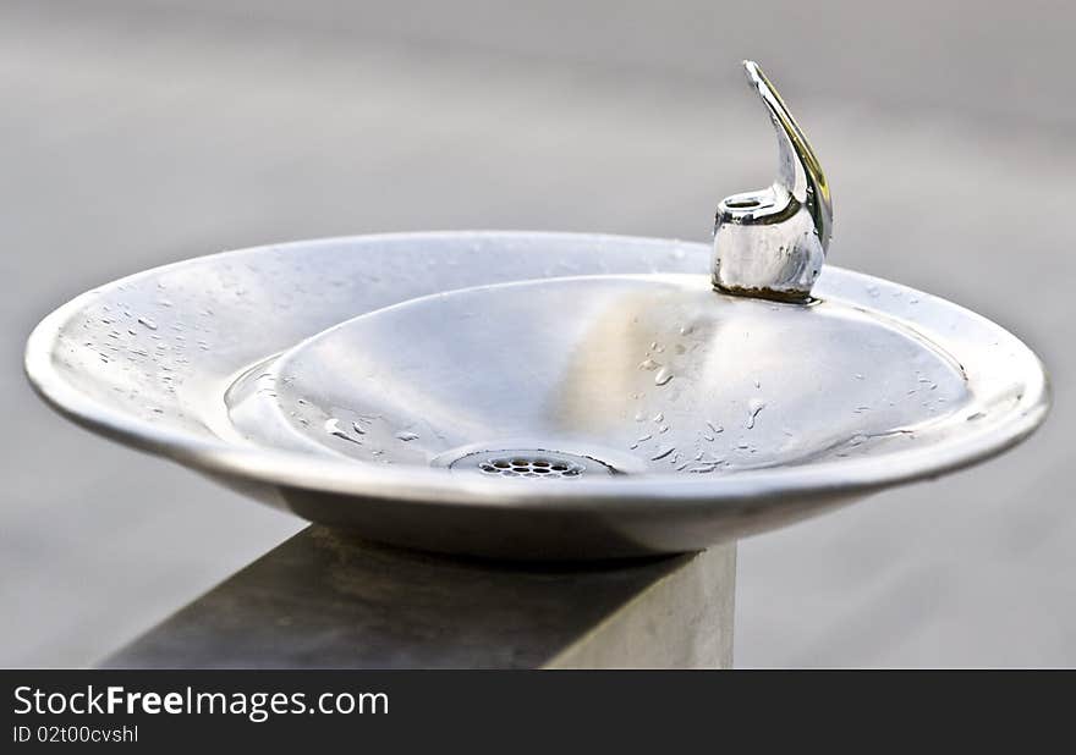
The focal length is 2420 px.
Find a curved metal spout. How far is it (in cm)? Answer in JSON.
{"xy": [774, 216], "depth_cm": 89.9}
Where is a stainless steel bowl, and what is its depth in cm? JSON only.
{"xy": [532, 386], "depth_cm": 87.9}
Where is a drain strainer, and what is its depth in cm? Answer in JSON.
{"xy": [530, 464], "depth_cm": 83.0}
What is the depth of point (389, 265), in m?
0.94
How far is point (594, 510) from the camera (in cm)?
67.4
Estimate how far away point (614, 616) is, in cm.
76.1
